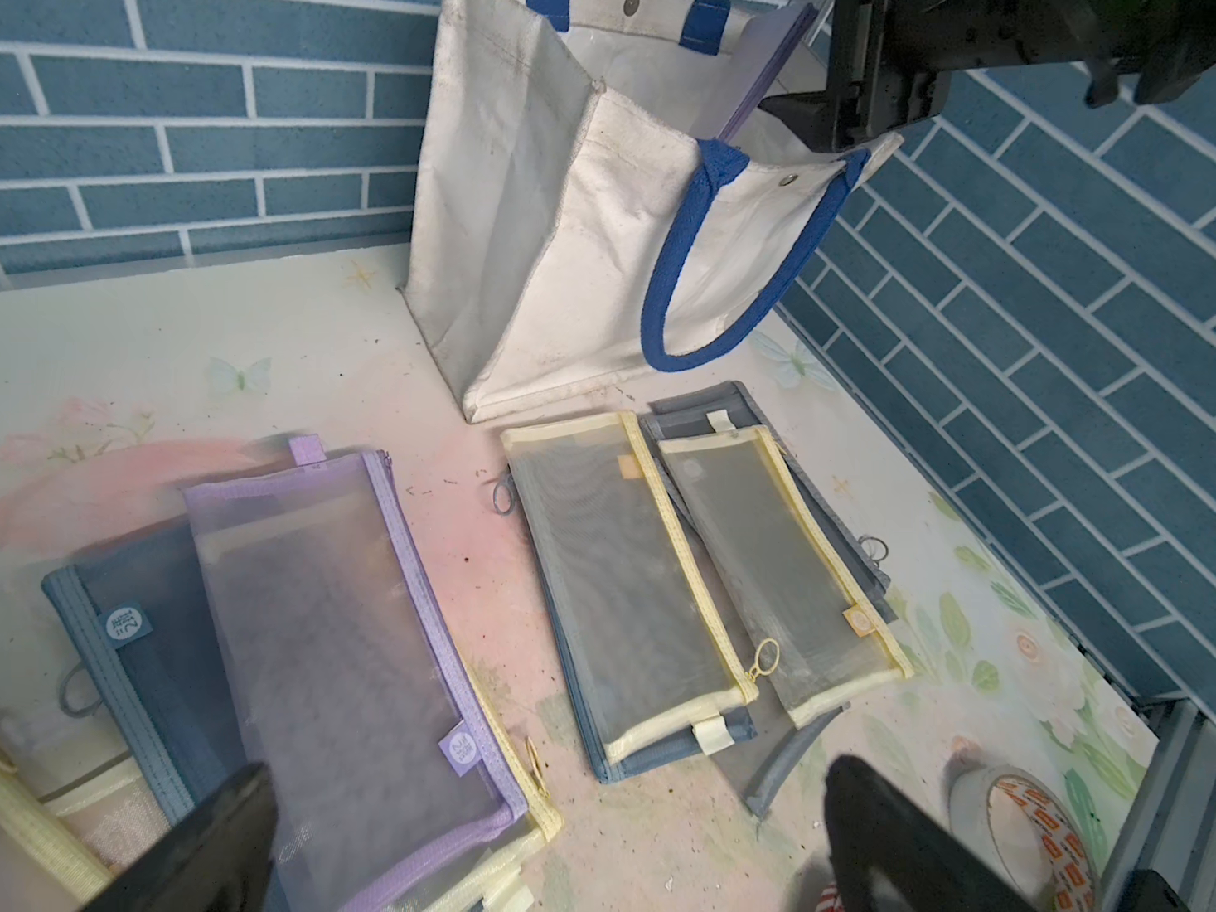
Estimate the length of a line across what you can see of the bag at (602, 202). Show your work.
Physical span: about 31.5 cm
Endpoints: (419, 178), (825, 233)
Span in the image = sqrt((825 - 419)^2 + (233 - 178)^2) = 410 px
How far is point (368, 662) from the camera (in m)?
0.321
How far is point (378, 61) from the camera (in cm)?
44.5
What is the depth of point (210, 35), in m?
0.376
